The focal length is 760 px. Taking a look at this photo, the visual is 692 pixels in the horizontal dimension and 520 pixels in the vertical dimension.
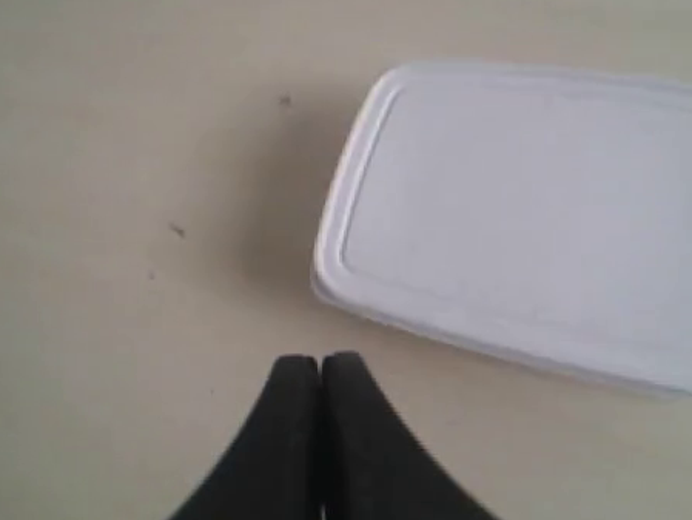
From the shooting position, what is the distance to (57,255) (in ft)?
1.533

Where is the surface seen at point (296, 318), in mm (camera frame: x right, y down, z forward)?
(-26, 31, 406)

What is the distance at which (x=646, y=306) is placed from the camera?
11.89 inches

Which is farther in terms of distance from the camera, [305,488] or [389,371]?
[389,371]

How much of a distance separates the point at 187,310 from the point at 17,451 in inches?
4.88

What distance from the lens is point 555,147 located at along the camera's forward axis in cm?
33.4

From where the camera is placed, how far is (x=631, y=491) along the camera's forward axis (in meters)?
0.337

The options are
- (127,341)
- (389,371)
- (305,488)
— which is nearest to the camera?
(305,488)

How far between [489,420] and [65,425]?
9.17 inches

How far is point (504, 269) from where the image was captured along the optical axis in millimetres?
322

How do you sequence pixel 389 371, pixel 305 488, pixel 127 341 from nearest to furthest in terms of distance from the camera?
1. pixel 305 488
2. pixel 389 371
3. pixel 127 341

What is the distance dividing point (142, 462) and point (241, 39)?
263mm

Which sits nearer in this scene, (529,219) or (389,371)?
(529,219)

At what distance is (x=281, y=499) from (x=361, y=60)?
0.397 meters

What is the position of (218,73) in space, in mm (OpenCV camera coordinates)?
(-82, -120, 478)

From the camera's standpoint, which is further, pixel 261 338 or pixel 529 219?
pixel 261 338

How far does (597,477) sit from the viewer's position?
0.342m

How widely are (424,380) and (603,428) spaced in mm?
81

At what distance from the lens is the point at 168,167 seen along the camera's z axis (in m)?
0.464

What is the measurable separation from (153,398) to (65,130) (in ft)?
0.657

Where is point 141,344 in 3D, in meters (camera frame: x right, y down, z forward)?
(-0.116, 0.048, 0.430)

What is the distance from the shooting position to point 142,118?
1.586ft

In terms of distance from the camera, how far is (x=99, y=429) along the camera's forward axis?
0.422 m
